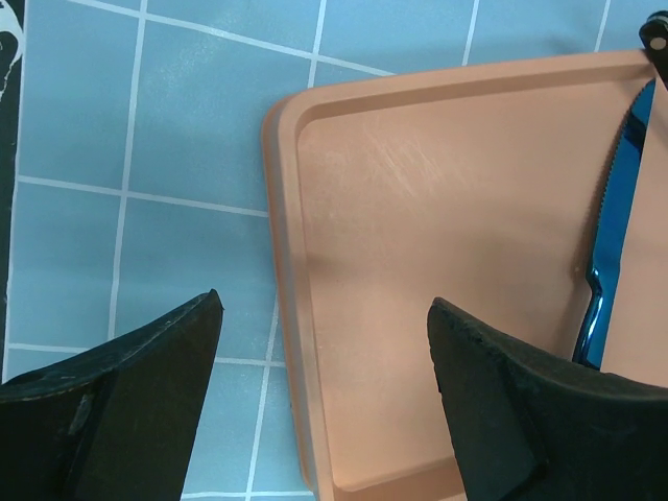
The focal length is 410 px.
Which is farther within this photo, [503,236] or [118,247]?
[503,236]

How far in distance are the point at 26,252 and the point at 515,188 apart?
0.820ft

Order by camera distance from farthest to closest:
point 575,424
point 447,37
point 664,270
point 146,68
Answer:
point 664,270
point 447,37
point 146,68
point 575,424

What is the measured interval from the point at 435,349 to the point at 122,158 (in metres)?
0.164

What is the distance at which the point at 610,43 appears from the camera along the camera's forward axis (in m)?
0.236

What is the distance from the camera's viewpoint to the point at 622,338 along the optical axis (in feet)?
0.835

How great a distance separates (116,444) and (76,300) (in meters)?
0.147

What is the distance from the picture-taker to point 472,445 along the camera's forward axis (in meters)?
0.103

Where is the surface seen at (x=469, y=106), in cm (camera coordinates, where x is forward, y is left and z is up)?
(21.2, -7.4, 7.6)

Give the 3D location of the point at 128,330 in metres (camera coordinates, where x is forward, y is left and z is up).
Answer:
(0.206, 0.100, -0.039)

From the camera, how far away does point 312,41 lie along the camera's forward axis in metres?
0.202

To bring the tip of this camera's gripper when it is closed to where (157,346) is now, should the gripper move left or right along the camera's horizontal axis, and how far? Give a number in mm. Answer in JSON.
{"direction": "left", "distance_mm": 38}

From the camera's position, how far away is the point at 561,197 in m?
0.230

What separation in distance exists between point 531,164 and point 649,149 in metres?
0.080

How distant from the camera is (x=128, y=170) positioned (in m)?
0.194

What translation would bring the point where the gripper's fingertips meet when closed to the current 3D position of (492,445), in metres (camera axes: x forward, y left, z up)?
(-0.058, -0.039, -0.024)

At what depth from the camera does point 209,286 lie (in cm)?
21.1

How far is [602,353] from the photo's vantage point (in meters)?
0.248

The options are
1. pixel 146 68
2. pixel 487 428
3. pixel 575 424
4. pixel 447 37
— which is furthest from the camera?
pixel 447 37

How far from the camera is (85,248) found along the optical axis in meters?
0.196

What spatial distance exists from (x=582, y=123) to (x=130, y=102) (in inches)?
9.38

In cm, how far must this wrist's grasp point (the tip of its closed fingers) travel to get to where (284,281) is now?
6.0

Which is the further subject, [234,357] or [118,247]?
[234,357]

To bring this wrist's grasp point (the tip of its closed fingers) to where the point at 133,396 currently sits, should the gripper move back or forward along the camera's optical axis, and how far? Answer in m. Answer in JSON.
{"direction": "back", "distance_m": 0.065}

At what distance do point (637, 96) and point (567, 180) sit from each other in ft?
0.210

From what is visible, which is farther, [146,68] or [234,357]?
[234,357]

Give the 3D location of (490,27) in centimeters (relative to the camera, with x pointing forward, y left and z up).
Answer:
(21.9, -8.9, 12.2)
